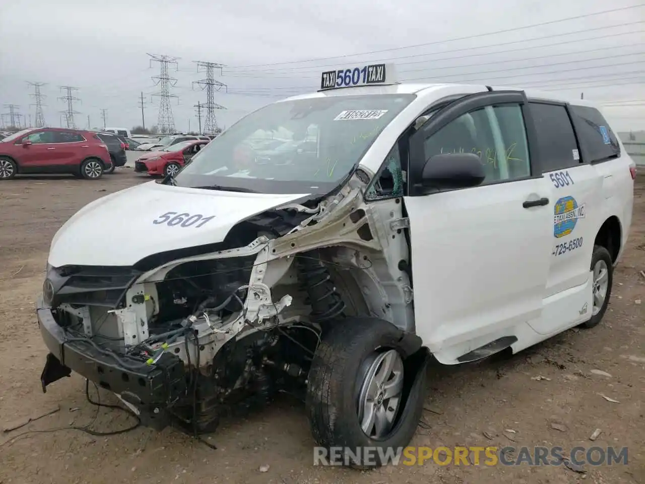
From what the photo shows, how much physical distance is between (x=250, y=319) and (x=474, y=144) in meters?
1.90

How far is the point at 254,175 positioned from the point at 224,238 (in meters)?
0.91

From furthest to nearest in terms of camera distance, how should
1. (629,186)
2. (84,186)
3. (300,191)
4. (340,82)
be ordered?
(84,186)
(629,186)
(340,82)
(300,191)

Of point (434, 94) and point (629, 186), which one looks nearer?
point (434, 94)

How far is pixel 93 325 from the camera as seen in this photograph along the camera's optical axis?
8.99ft

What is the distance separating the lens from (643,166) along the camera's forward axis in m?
28.9

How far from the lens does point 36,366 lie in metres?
4.10

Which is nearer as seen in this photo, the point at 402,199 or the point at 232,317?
the point at 232,317

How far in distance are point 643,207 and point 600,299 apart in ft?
34.3

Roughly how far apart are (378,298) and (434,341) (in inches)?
16.2

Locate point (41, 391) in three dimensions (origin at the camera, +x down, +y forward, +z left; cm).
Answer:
(99, 374, 186)

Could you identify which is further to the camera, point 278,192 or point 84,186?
point 84,186

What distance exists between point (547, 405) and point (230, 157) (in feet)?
8.61

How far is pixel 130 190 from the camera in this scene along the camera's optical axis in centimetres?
366

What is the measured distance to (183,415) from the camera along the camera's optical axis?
9.07 feet

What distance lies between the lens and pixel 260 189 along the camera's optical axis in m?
3.09

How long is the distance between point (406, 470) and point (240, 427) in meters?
0.99

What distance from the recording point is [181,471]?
287cm

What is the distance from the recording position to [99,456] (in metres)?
3.01

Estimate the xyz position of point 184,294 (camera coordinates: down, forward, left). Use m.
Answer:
(0.25, 2.73, 0.67)

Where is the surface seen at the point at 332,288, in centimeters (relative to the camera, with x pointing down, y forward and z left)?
(24, 294, -5)

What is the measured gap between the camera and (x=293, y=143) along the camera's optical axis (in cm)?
358

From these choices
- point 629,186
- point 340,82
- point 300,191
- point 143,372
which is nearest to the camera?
point 143,372
